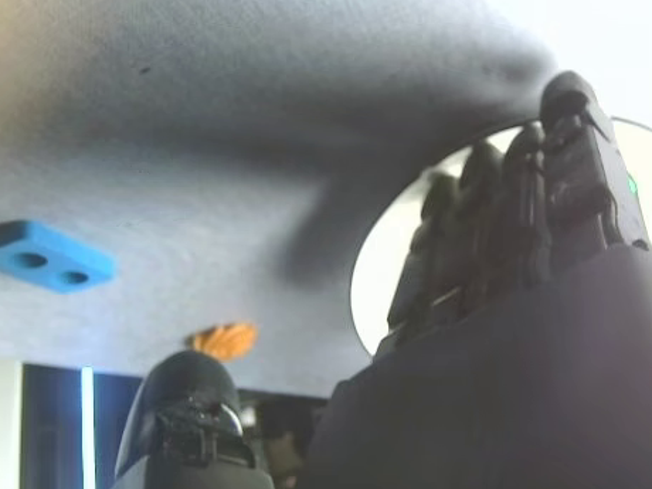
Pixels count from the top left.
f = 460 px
camera range to pixel (x=442, y=119): 17.5 cm.
viewer distance to pixel (x=43, y=257): 19.7 cm.
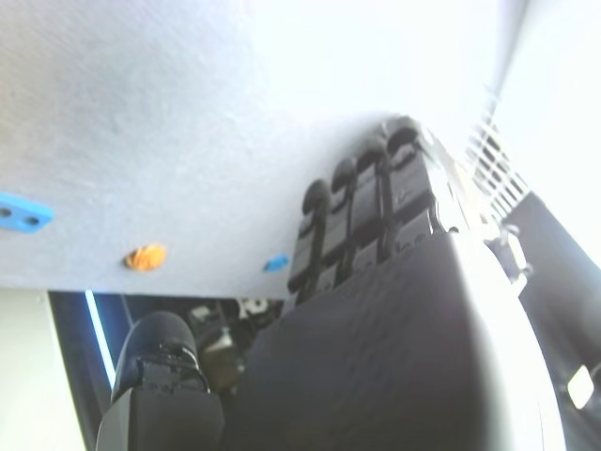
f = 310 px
camera range to pixel (x=555, y=219): 58.5 cm.
viewer distance to pixel (x=336, y=16): 24.5 cm.
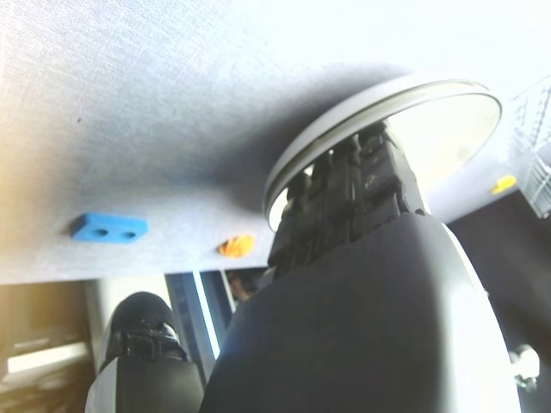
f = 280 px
camera range to pixel (x=206, y=346): 56.0 cm.
viewer distance to pixel (x=256, y=128): 17.4 cm.
